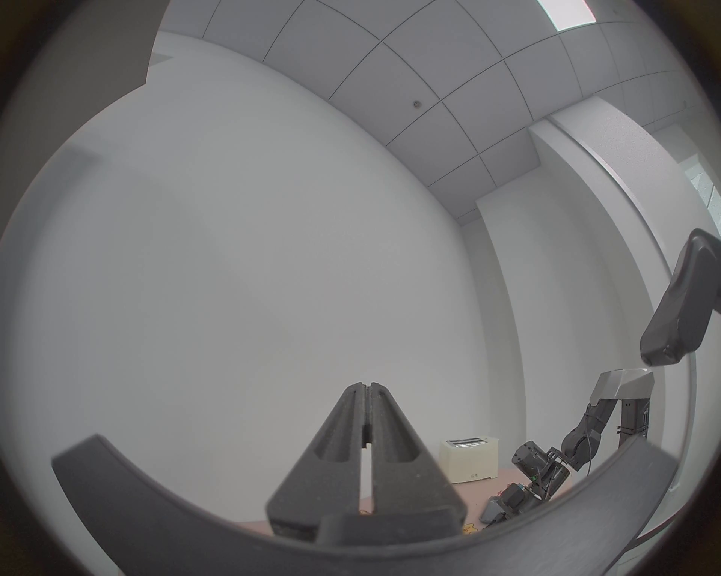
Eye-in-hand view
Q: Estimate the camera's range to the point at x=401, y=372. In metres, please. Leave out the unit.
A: 0.702
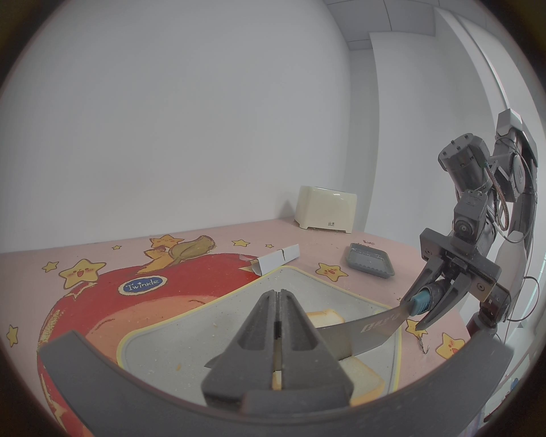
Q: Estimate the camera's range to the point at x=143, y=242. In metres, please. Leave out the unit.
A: 0.242
